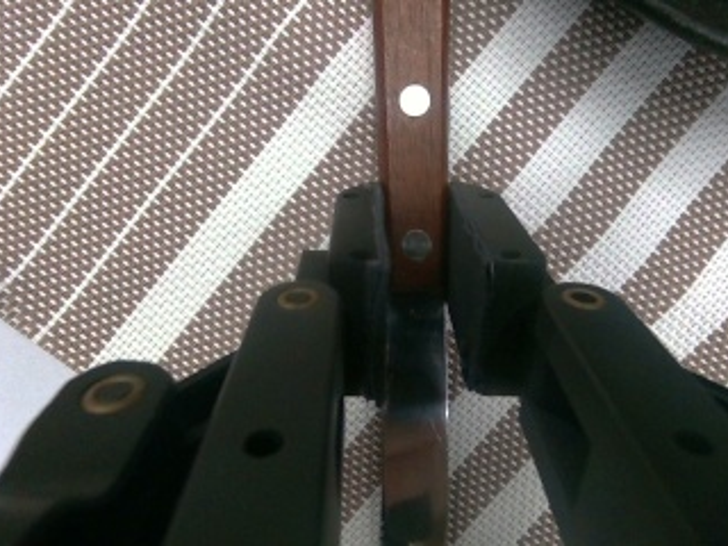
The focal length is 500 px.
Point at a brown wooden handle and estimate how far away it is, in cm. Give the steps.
Location: (417, 255)
Endpoints: (381, 146), (447, 146)
Apparent size = 447 - 381 = 66 px
True size ~ 1.2 cm
Depth = focal length * true size / apparent size = 500 * 1.2 / 66 = 9.1 cm
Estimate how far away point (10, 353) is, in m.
0.109
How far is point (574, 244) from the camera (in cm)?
10.7
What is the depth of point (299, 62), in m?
0.103
